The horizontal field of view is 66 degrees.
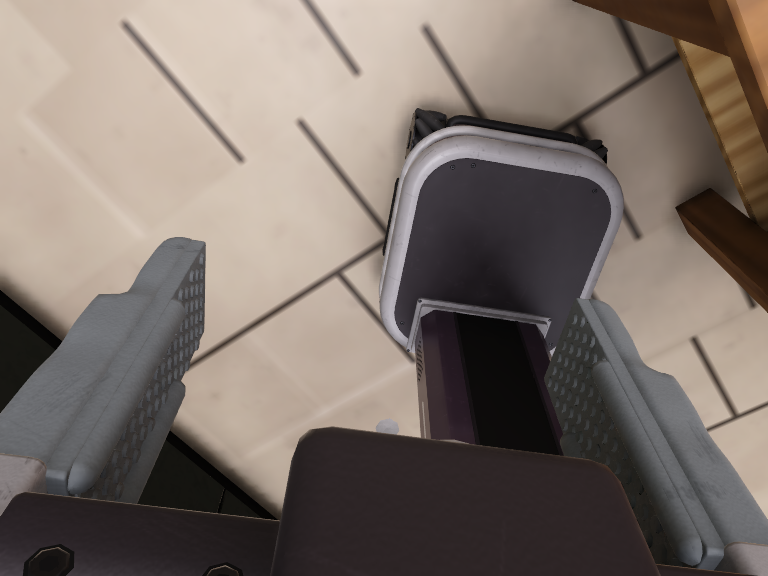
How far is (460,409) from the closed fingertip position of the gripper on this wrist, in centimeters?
76.7

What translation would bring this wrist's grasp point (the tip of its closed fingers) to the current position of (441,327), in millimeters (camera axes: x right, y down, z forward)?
(104, 65, 922)

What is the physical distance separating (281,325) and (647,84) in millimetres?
968

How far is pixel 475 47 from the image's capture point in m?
1.14

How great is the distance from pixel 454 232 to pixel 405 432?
776mm

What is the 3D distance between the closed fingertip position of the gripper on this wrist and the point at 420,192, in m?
0.89

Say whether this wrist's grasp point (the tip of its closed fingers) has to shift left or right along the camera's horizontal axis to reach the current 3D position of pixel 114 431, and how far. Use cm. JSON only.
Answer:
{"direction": "left", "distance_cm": 4.3}

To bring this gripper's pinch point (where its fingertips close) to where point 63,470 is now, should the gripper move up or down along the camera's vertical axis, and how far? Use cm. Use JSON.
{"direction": "down", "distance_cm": 1.9}

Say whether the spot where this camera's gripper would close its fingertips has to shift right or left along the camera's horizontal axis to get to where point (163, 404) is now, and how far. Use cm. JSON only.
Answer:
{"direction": "left", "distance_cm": 4.8}

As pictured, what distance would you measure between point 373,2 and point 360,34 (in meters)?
0.06

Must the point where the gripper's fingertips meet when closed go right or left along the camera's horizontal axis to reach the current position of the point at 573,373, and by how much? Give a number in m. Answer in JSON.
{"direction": "right", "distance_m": 0.047}

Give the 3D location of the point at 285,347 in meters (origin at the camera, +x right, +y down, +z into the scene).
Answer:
(-0.250, 0.151, 1.507)

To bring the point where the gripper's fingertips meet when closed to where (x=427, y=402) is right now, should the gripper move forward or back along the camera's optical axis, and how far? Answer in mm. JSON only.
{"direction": "forward", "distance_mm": 777}

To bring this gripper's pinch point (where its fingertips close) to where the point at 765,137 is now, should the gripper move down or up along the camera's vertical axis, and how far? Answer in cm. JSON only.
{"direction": "up", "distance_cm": 13.6}

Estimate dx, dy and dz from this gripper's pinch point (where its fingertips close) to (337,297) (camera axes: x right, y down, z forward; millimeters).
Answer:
(-113, 16, 1272)

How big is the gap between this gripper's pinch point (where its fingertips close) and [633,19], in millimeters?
831

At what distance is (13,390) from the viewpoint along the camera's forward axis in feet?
4.07

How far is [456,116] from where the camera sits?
1116 mm

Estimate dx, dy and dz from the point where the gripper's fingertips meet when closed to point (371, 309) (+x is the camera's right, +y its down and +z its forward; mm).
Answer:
(-31, 46, 1289)

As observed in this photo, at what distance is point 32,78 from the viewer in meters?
1.17
